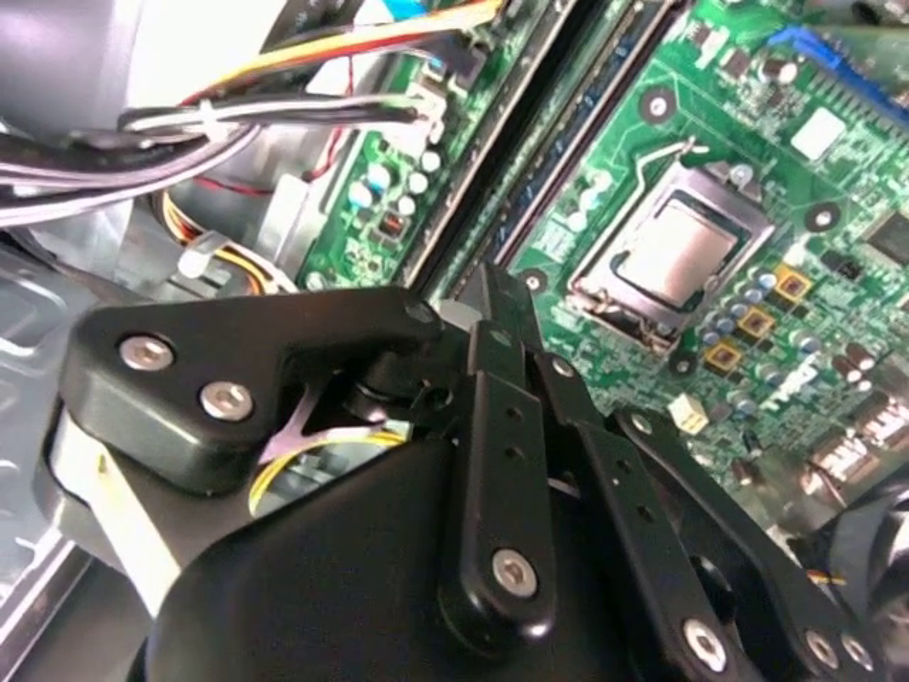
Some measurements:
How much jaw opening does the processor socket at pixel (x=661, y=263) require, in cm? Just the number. 6.6
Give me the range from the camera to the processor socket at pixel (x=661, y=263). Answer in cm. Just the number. 20.7
